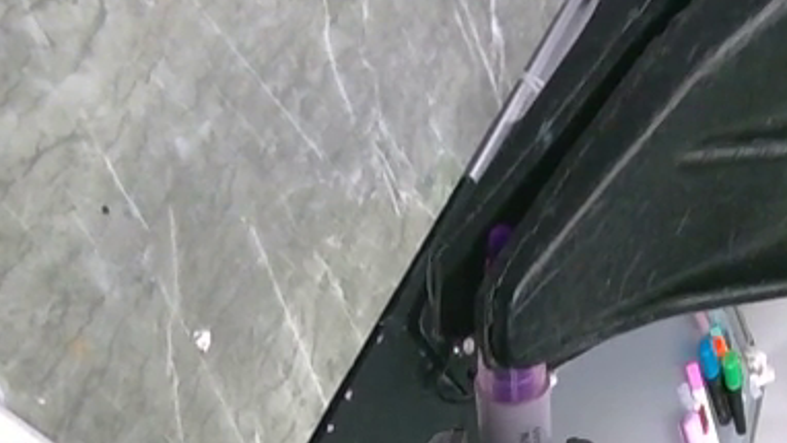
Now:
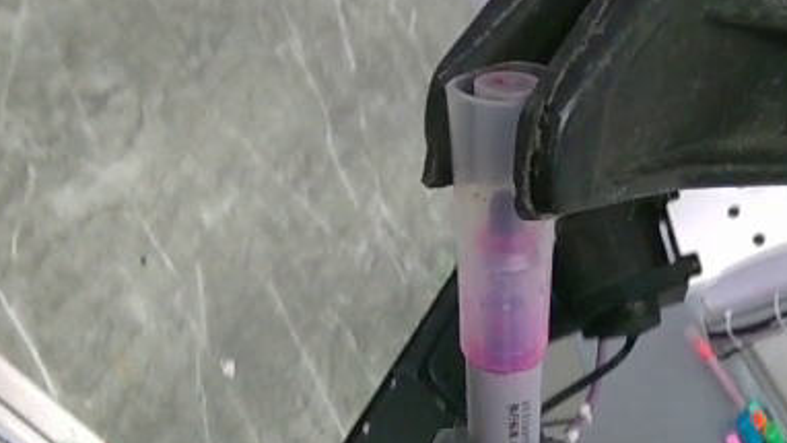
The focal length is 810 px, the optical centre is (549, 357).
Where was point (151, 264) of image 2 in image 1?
[114, 214]
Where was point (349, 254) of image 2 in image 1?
[341, 184]
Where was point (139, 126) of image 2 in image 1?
[98, 22]
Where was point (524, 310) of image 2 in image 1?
moved
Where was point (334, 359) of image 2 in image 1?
[320, 316]
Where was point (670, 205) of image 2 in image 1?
hidden
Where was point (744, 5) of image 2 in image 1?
moved
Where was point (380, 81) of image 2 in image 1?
out of view
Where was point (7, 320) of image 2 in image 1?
out of view
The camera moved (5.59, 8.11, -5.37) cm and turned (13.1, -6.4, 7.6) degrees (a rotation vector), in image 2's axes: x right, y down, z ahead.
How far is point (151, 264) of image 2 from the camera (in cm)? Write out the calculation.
In image 1: (114, 214)
Lens distortion: small
With the camera's turn undone = (114, 214) rotated by (-13.1, 6.4, -7.6) degrees = (225, 452)
Shift in y = 452 - 264 = 188 px
Pixels from centre = 452 - 357 = 95 px
Depth = (focal length * move down - pixels from centre * move ahead) / shift = (810 * 8.11 - 95 * (-5.37)) / 188 = (6569.1 - (-510.15)) / 188 = 7079.25 / 188 = 37.7 cm
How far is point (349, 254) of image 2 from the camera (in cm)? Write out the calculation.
In image 1: (341, 184)
Lens distortion: small
With the camera's turn undone = (341, 184) rotated by (-13.1, 6.4, -7.6) degrees = (430, 395)
Shift in y = 395 - 254 = 141 px
Pixels from centre = 395 - 357 = 38 px
Depth = (focal length * move down - pixels from centre * move ahead) / shift = (810 * 8.11 - 38 * (-5.37)) / 141 = (6569.1 - (-204.06)) / 141 = 6773.16 / 141 = 48.0 cm
